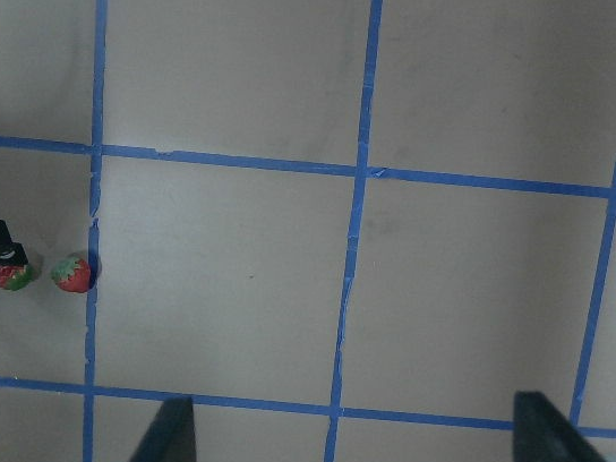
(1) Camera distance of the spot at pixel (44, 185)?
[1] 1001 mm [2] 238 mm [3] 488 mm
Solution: [3] 488 mm
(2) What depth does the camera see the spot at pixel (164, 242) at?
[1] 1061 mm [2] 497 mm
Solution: [2] 497 mm
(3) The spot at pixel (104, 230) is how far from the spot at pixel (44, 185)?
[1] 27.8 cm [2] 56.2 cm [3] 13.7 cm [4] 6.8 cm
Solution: [4] 6.8 cm
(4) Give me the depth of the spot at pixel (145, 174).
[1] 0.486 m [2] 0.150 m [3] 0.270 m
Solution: [1] 0.486 m
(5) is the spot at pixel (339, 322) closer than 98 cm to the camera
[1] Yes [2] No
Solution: [1] Yes
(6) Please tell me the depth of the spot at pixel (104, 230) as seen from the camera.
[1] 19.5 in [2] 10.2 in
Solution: [1] 19.5 in
